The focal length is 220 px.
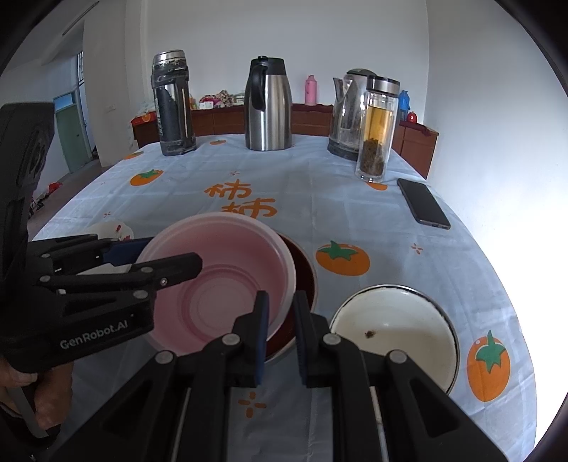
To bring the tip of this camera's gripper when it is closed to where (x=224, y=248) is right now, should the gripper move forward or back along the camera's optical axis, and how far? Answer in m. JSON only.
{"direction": "forward", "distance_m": 0.047}

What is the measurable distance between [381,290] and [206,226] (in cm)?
14.6

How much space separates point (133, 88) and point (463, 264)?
366.9 cm

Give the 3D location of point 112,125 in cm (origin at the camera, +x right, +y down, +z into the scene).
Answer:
(-268.8, -191.8, 237.5)

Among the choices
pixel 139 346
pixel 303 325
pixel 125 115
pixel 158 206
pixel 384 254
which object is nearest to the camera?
pixel 303 325

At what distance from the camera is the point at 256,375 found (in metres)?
0.065

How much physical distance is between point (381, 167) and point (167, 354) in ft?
1.476

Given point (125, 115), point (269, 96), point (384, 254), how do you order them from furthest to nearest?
point (125, 115) > point (269, 96) > point (384, 254)

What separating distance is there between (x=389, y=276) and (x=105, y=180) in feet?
2.372

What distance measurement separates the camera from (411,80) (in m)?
1.615

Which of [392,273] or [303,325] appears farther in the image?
[392,273]

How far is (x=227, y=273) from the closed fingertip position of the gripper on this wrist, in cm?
7.0

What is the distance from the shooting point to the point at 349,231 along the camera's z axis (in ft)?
0.917

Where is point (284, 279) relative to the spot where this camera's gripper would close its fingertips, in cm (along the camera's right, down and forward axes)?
(0.3, -1.4, 0.7)

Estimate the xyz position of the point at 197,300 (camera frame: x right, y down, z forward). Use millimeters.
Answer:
(-67, 48, 172)

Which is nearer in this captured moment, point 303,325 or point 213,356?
point 213,356

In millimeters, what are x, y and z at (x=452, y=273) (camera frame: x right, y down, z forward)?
(231, 39, 216)

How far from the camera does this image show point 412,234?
27.7cm

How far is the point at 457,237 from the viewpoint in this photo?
27.1cm

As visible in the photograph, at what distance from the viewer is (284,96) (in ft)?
1.504

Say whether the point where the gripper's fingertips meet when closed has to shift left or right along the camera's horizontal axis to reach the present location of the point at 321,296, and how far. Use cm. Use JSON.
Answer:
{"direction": "right", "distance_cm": 4.1}

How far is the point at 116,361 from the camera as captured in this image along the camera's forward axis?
0.450 ft

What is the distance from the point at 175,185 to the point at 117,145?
11.910 feet

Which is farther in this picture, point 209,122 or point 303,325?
point 209,122

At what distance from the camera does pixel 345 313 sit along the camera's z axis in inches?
5.57

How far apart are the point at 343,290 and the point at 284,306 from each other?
0.109m

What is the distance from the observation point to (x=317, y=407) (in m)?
0.124
